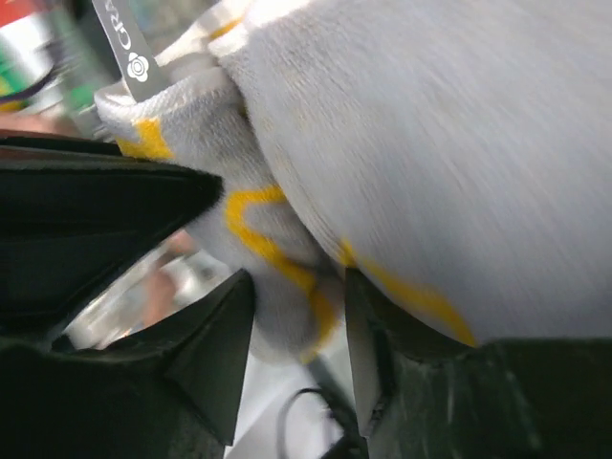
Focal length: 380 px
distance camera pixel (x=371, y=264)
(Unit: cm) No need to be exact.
Approximately 11cm.

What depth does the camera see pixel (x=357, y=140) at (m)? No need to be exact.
Roughly 0.09m from the viewpoint.

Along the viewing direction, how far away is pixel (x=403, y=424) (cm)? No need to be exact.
Approximately 6cm.

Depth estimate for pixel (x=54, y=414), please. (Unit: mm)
Looks like 41mm.

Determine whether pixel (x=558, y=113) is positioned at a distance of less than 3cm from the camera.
Nope

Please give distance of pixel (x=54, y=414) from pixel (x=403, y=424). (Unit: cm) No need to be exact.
5cm or so.

